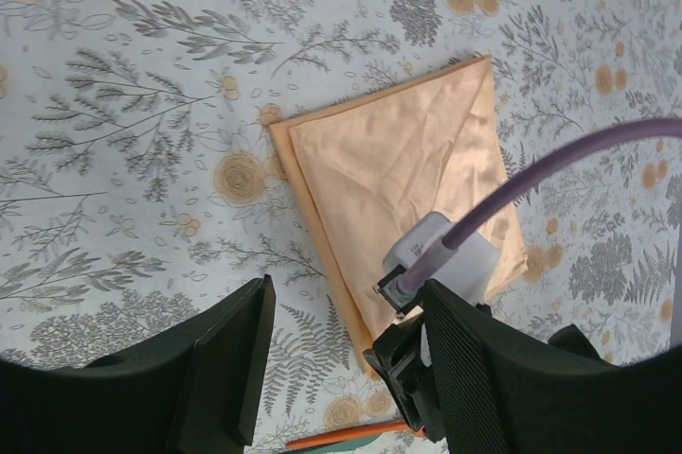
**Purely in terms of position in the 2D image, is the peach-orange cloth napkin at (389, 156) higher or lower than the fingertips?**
higher

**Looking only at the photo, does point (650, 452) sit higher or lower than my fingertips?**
lower

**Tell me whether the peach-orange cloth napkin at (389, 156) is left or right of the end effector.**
right

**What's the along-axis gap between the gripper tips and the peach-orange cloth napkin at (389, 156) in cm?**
~21.3 centimeters

